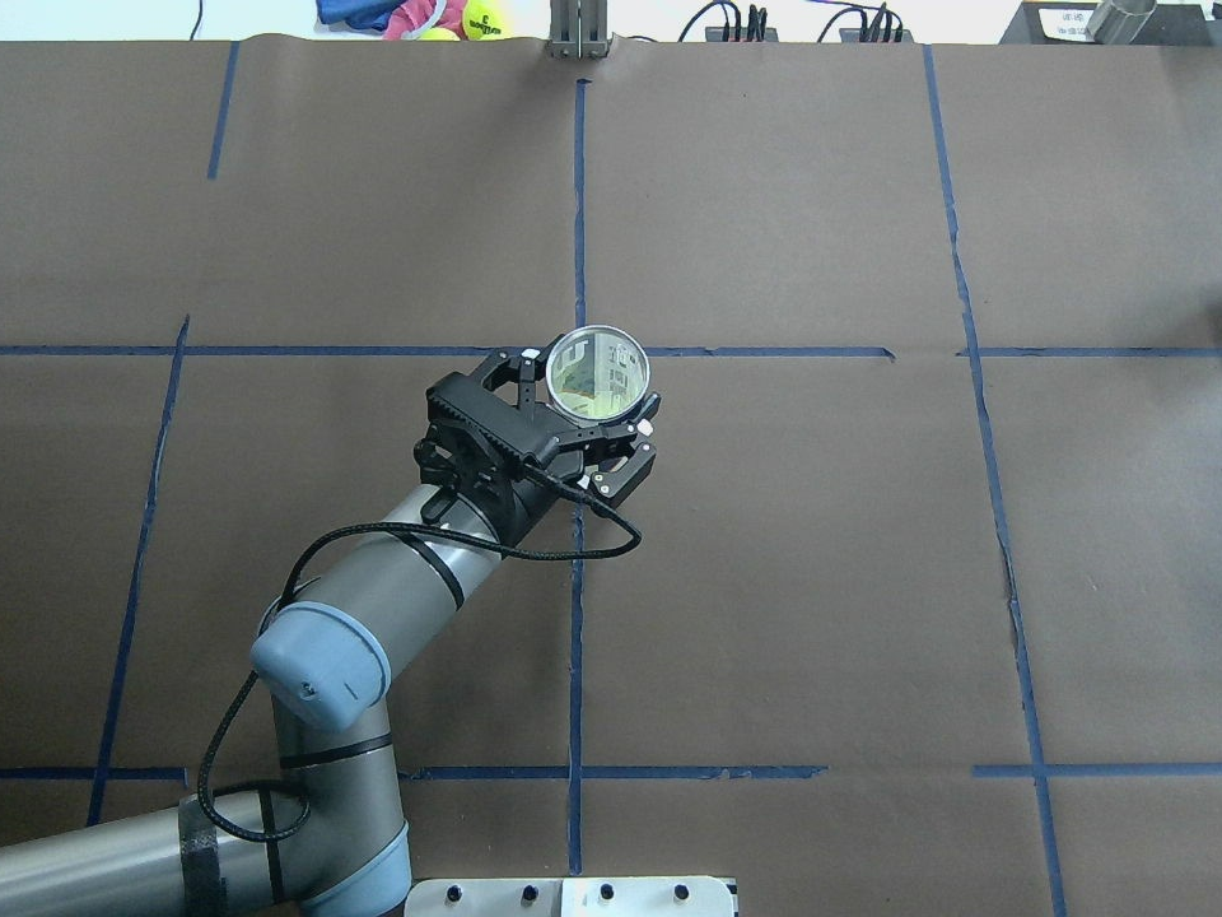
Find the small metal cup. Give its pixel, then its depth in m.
(1113, 22), 1.076 m
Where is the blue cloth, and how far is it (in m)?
(362, 17), 1.175 m
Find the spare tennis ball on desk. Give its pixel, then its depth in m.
(483, 22), 1.120 m
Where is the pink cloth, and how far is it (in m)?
(407, 19), 1.159 m
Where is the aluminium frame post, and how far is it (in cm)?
(578, 28), 99.2 cm
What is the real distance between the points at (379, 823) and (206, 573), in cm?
34.2
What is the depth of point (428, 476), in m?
0.576
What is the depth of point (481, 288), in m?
0.925
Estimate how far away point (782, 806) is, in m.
0.749
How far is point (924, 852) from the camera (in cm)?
73.7
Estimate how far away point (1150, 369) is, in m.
0.895
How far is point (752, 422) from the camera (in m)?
0.872
